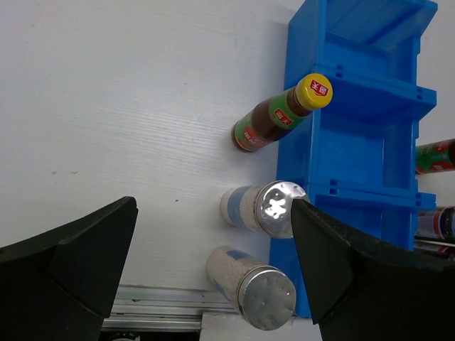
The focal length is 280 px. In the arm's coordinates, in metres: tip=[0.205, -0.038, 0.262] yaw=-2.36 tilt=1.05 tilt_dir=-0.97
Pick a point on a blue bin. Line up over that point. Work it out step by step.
Blue bin: pixel (350, 153)
Going straight down, the gripper lands at: (165, 208)
Gap right in the image ~ 0.309 m
Gap up in the image ~ 0.095 m
Image right, in the arm's axes = (cos(yaw), sin(yaw)) = (cos(-2.36), sin(-2.36)) = (-0.710, -0.704)
Image up, in the arm's axes = (-sin(yaw), cos(yaw)) = (0.704, -0.710)
Move = gap right * image right + gap up * image up = 0.309 * (-0.710, -0.704) + 0.095 * (0.704, -0.710) = (-0.153, -0.285) m
Goal = tip + move = (0.205, -0.038) + (-0.153, -0.285) = (0.052, -0.323) m
Length of the move = sqrt((-0.153)**2 + (-0.285)**2) = 0.323 m
Lined up before moving (within 0.02 m)? 0.323 >= 0.02, so no
